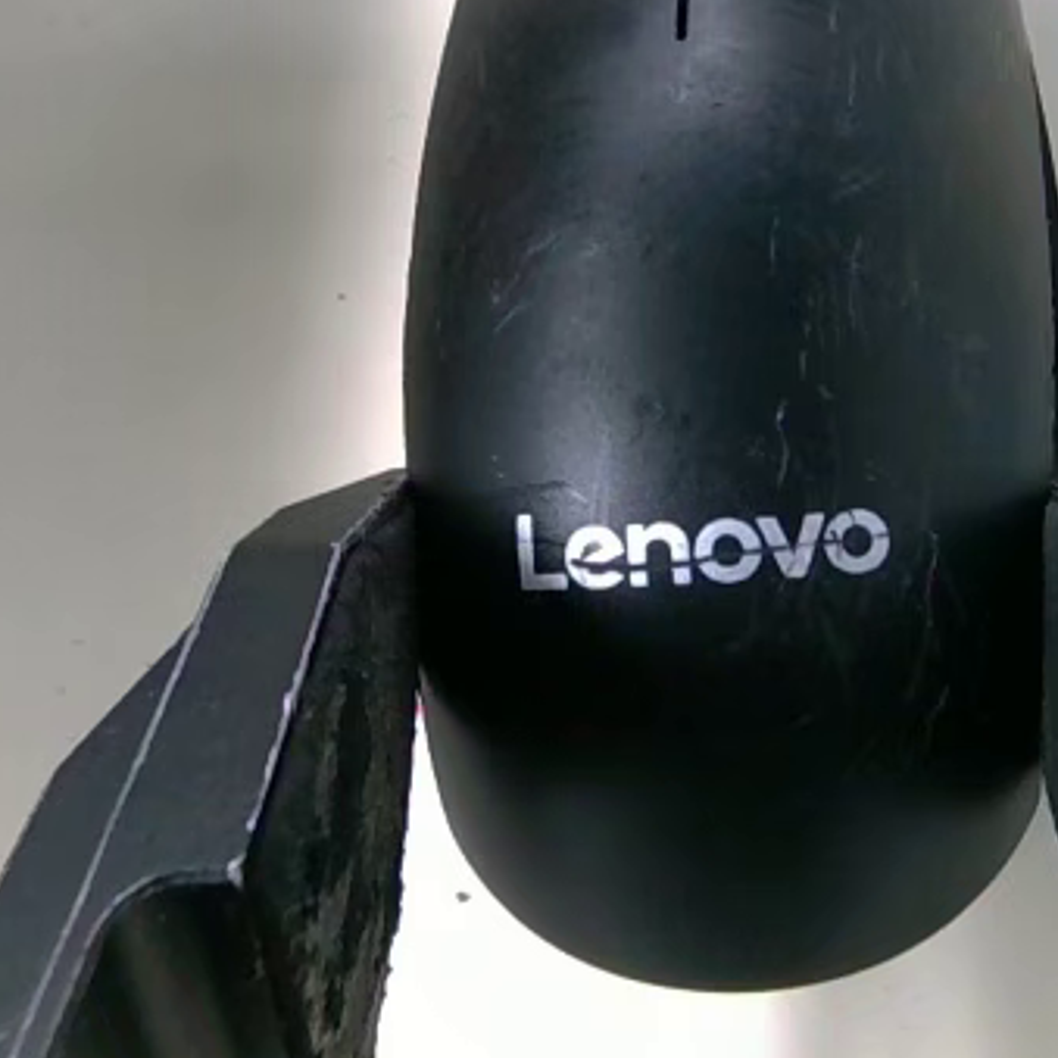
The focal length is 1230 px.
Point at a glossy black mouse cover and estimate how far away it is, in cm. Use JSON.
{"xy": [731, 344], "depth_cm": 8.6}
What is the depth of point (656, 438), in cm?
8.5
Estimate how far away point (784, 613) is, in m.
0.082
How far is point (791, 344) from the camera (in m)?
0.086
